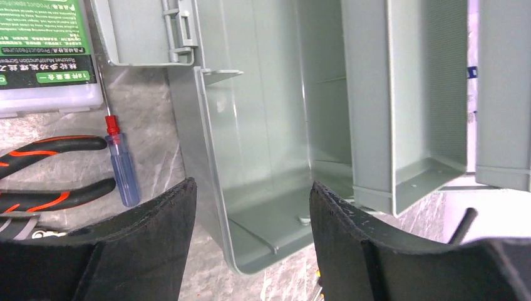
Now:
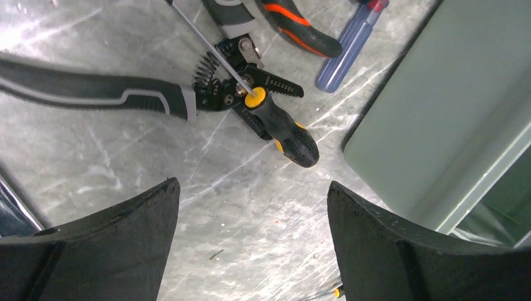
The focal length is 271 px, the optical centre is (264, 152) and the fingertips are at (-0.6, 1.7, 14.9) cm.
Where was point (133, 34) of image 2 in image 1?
out of view
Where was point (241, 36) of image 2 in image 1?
[32, 232]
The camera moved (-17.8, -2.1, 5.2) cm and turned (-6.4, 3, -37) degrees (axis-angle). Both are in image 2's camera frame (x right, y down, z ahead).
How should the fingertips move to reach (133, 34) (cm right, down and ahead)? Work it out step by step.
Same point in image 1: out of view, so can't triangulate
Estimated depth ≈ 13.4 cm
Right of the camera = (x − centre x) × depth / focal length = (133 − 264) × 13.4 / 271 = -6.5 cm
Down from the camera = (y − centre y) × depth / focal length = (34 − 152) × 13.4 / 271 = -5.8 cm
Offset = (right, down, depth) − fingertips = (-6.5, -5.8, 13.4) − (-0.6, 1.7, 14.9) = (-5.9, -7.5, -1.5) cm
Between the fingers? no
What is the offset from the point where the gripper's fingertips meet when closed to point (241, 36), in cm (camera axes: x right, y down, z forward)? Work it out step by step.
Same point in image 1: (32, 232)
Lens distortion: small
Corrected for the turn = (32, 232) rotated by (6.4, -3, 37) degrees = (14, 38)
Disparity in x = 14 − 241 = -227 px
Pixels from centre = 14 − 264 = -250 px
Depth = (focal length × move right − pixels from centre × move ahead) / disparity = (271 × (-17.8) − (-250) × 5.2) / (-227) = (-4823.8 − (-1300)) / (-227) = -3523.8 / (-227) = 15.5 cm
Right of the camera = (x − centre x) × depth / focal length = (241 − 264) × 15.5 / 271 = -1.3 cm
Down from the camera = (y − centre y) × depth / focal length = (36 − 152) × 15.5 / 271 = -6.6 cm
Offset = (right, down, depth) − fingertips = (-1.3, -6.6, 15.5) − (-0.6, 1.7, 14.9) = (-0.7, -8.3, 0.6) cm
Between the fingers? no
